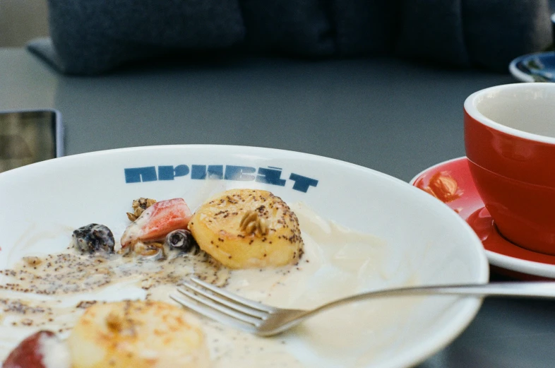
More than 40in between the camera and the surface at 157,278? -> no
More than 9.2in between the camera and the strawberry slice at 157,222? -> yes
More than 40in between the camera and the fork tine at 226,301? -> no
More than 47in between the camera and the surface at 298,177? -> no
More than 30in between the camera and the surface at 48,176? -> no
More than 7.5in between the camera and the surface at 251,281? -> yes
